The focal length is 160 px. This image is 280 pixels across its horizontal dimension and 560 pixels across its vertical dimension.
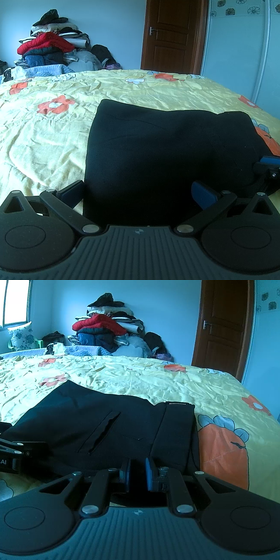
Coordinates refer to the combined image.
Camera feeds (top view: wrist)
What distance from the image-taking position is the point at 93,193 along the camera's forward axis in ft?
0.426

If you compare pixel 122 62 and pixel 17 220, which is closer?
pixel 17 220

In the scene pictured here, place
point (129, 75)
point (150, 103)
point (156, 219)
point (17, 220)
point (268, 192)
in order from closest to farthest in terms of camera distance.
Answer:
point (17, 220), point (156, 219), point (268, 192), point (150, 103), point (129, 75)

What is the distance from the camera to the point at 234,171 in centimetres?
16.1

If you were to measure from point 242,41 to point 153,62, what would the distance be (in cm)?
170.5

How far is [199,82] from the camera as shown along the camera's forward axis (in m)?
0.581

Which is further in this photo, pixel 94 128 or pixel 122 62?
pixel 122 62

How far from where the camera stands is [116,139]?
187 mm

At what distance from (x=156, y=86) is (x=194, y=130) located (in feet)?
0.992

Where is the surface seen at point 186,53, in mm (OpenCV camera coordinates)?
(778, -1454, 2323)

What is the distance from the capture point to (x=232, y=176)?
15.6cm

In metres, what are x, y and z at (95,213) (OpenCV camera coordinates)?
(-0.037, 0.061, 0.121)

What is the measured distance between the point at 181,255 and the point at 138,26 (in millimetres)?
2663

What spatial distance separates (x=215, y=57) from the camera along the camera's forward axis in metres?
1.166

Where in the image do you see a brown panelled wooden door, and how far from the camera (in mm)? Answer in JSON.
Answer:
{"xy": [173, 36], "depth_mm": 2145}

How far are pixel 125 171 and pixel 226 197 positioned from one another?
3.70 inches

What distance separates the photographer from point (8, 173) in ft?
0.495

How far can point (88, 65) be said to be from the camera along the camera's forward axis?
1.732 meters
